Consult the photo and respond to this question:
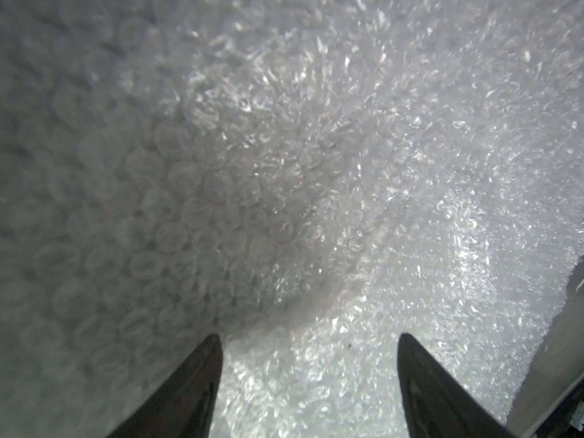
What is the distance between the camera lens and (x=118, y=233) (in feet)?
0.257

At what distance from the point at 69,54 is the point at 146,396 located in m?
0.104

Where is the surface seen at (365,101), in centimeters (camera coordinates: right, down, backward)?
(3.1, -4.6, -10.0)

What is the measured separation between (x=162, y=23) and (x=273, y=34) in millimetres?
33

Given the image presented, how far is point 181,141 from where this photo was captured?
7.9 cm

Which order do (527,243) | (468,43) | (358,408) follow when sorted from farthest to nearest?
(527,243)
(358,408)
(468,43)

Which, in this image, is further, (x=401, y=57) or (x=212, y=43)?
(x=401, y=57)

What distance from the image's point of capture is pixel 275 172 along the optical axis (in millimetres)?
93

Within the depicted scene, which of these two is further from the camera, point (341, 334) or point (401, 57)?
point (341, 334)

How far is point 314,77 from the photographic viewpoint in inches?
3.51

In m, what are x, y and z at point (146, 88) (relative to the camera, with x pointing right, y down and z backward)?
(-0.042, -0.036, -0.072)

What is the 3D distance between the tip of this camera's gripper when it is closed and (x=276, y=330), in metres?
0.017

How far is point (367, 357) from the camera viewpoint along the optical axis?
0.136 meters

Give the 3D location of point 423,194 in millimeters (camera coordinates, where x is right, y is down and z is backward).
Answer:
(70, -12, -127)

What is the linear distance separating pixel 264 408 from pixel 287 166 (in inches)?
4.03

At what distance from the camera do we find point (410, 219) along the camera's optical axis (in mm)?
128

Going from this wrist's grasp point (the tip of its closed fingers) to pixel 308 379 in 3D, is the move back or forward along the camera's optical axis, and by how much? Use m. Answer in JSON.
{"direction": "forward", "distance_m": 0.026}

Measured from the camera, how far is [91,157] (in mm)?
71

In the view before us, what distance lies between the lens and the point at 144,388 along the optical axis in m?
0.091

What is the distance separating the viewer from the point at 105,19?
0.066 metres

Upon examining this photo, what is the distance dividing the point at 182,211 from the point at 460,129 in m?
0.142

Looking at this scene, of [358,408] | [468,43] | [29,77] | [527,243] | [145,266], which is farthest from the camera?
[527,243]

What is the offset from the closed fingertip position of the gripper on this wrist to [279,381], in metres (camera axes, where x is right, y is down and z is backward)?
(-0.009, 0.022, -0.019)

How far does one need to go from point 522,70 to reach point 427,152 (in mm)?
86

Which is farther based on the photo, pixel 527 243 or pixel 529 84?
pixel 527 243

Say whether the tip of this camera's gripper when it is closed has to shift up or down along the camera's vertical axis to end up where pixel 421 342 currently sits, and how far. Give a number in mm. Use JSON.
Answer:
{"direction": "down", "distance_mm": 24}

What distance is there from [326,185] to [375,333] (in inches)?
3.32
